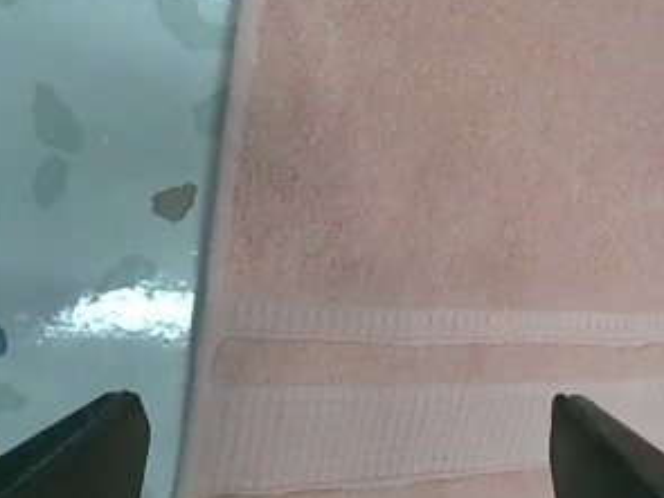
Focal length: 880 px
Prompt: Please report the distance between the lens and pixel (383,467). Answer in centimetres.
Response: approximately 25.1 cm

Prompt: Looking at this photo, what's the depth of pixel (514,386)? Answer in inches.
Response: approximately 10.3 in

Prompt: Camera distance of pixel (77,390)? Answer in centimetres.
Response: approximately 20.9 cm

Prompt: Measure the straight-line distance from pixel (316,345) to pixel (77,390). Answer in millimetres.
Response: approximately 60 mm

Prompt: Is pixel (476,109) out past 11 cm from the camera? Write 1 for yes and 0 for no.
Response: 1

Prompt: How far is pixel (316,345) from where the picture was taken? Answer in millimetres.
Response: approximately 232 mm

